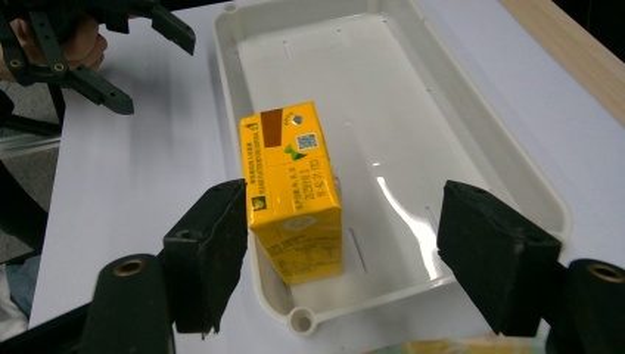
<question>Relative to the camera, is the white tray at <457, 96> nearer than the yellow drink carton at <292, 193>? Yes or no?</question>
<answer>no</answer>
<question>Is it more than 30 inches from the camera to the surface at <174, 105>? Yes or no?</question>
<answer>no</answer>
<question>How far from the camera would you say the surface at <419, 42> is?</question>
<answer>0.325 metres</answer>
